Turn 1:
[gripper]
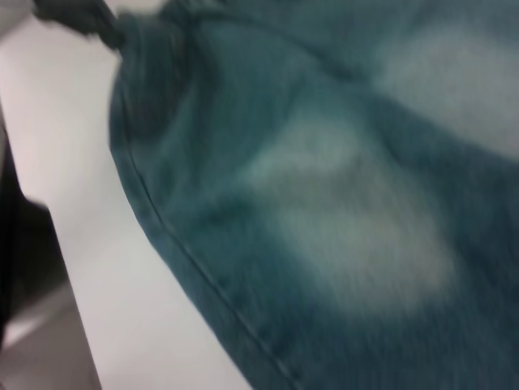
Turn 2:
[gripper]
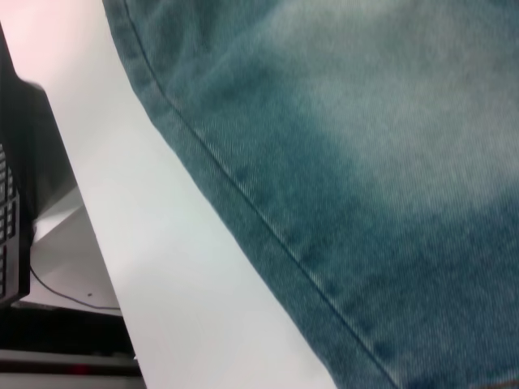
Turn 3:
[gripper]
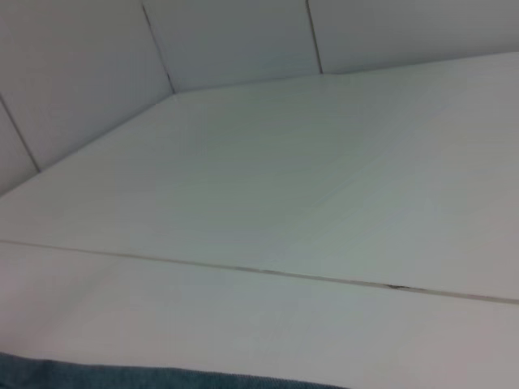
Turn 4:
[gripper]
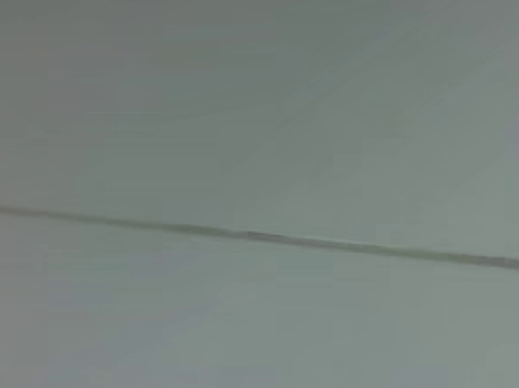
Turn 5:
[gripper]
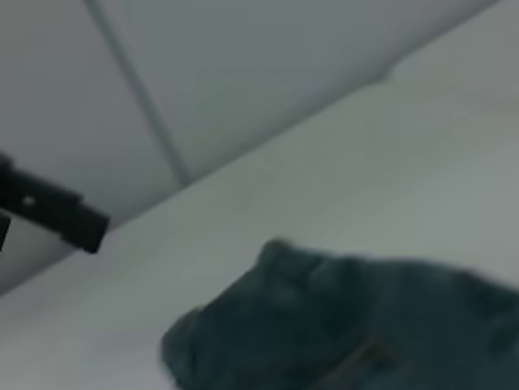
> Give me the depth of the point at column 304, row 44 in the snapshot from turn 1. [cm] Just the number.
44.1
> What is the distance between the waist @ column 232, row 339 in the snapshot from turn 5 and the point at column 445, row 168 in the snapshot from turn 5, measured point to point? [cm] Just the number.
22.3
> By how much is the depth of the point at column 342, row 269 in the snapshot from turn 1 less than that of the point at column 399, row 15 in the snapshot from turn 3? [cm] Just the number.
55.2
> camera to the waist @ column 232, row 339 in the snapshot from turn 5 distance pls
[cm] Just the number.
58.4
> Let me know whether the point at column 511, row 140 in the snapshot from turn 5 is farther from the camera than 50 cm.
yes
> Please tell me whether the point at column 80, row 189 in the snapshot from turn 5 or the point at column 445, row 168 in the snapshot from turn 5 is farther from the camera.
point at column 80, row 189 in the snapshot from turn 5
